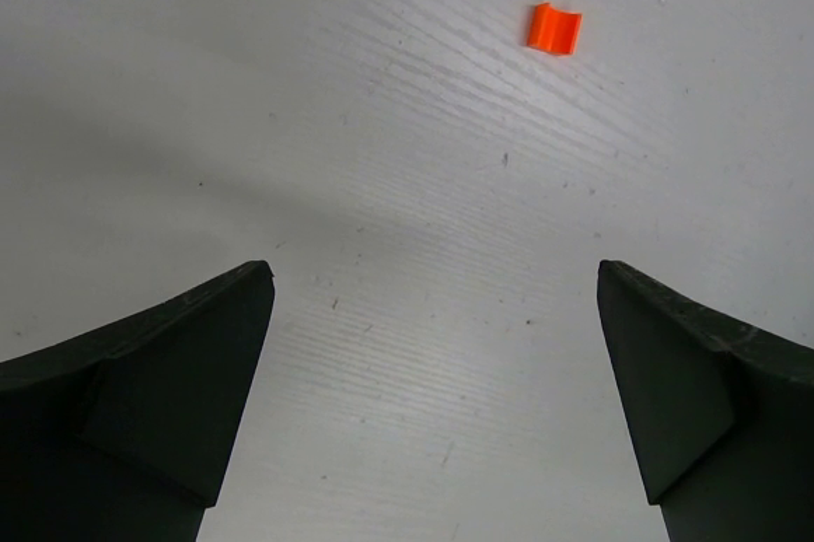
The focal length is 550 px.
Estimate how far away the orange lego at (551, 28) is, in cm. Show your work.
Real span ≈ 1.8 cm
Edges: (531, 23), (576, 35)
Span in pixels = √((576 - 531)² + (35 - 23)²) = 47 px
Depth = focal length · real span / span in pixels = 550 · 1.8 / 47 = 21.1 cm
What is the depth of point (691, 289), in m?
0.26
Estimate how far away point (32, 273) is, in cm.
17.8
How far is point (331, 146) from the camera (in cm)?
19.8
